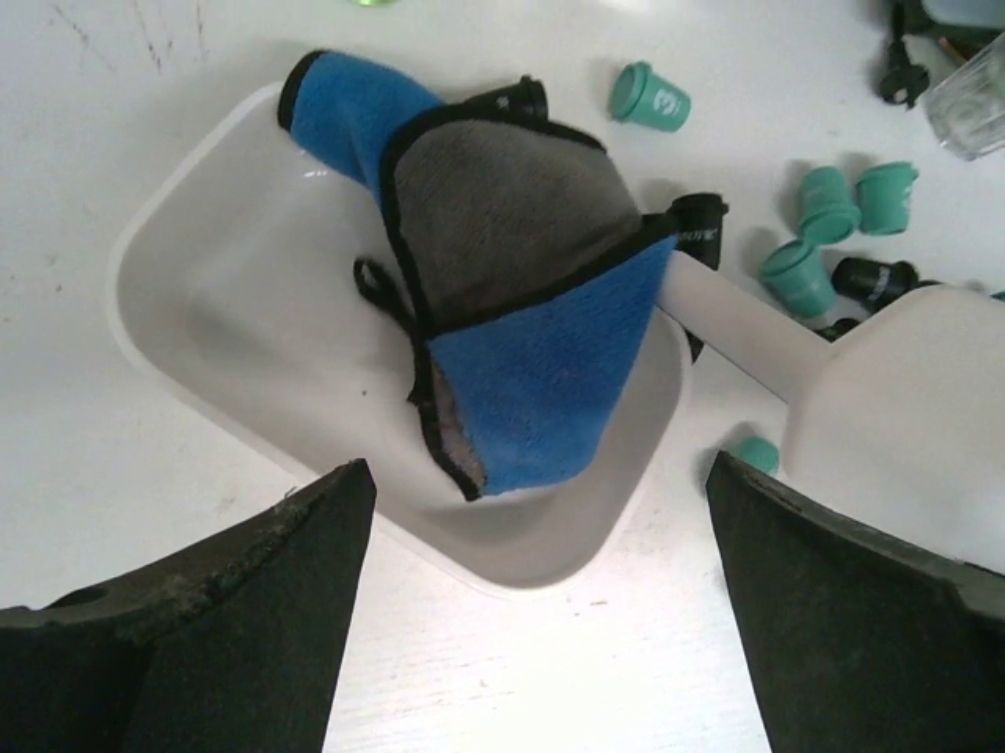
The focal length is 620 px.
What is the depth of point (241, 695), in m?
0.082
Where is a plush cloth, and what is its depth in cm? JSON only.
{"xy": [531, 262], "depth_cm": 28.5}
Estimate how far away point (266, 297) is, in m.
0.314
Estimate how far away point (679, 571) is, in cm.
35.0
